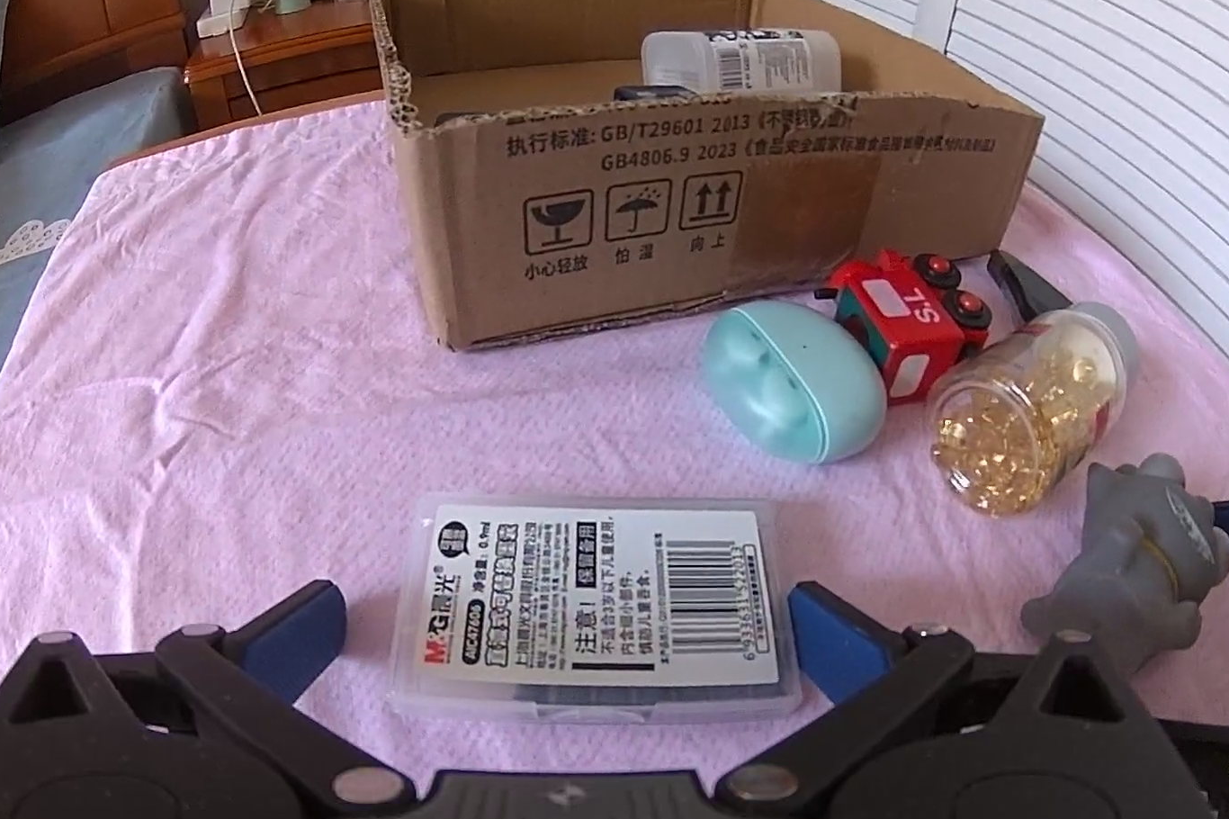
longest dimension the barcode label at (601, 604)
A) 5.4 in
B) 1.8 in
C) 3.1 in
C)
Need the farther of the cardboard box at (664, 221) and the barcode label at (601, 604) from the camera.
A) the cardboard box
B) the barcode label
A)
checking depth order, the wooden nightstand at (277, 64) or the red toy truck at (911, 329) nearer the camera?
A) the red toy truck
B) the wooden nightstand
A)
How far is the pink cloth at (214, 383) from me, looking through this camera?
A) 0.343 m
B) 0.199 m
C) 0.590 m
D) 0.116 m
B)
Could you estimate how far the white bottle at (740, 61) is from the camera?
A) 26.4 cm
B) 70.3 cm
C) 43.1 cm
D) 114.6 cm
A)
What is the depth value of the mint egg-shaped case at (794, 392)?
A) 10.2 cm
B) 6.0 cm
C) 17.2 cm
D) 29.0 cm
C)
